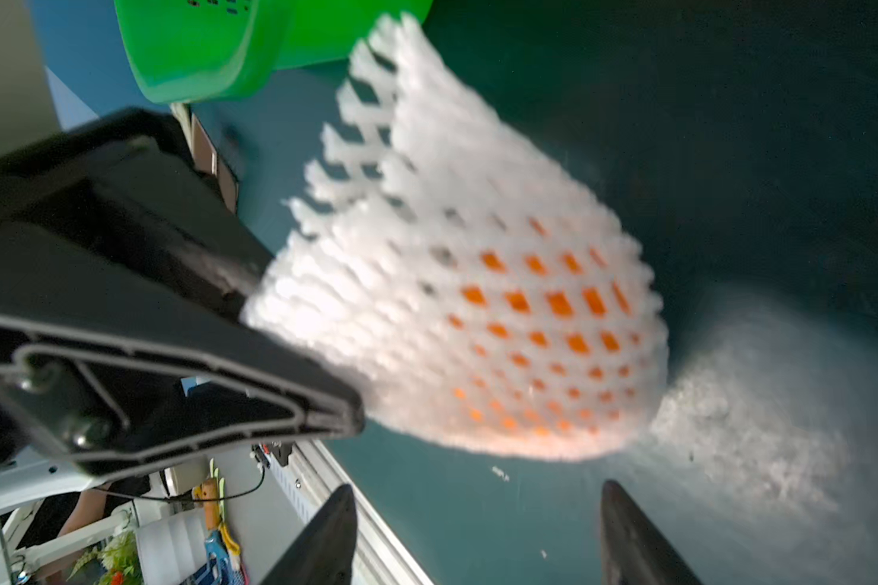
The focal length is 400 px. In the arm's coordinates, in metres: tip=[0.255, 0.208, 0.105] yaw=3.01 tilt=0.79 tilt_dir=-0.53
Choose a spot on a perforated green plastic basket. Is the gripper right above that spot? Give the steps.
Perforated green plastic basket: at (223, 16)
Where the gripper would land: (632, 382)
Gap right in the picture: about -0.307 m
Gap up in the picture: about 0.198 m
Picture right, in the arm's axes = (cos(yaw), sin(yaw)) = (cos(3.01), sin(3.01)) = (-0.991, 0.131)
Picture up, in the arm's axes = (-sin(yaw), cos(yaw)) = (-0.131, -0.991)
Move = gap right * picture right + gap up * picture up = -0.307 * (-0.991, 0.131) + 0.198 * (-0.131, -0.991) = (0.278, -0.236) m
Goal = tip + move = (0.255, 0.208) + (0.278, -0.236) = (0.533, -0.028) m
Length of the move = sqrt(0.278^2 + (-0.236)^2) = 0.365 m
Lined up (within 0.02 m)? 0.365 >= 0.02, so no
